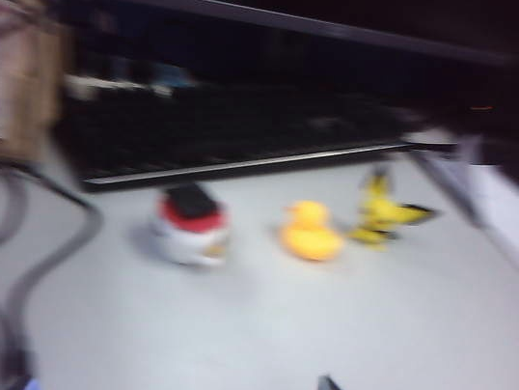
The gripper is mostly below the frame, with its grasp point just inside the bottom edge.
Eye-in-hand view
Quick sanity check: is the duck seen at (312, 233) closer than 12 centimetres to the end effector tips? Reply YES or NO.
Answer:
NO.
What is the forward (approach-axis) distance from the jaw tips to the white doll seen at (191, 227)? (Unit: centimeters) Round it. Reply in plain English.
Answer:
Along where the gripper points, the separation between its tips and the white doll seen at (191, 227) is 20 centimetres.
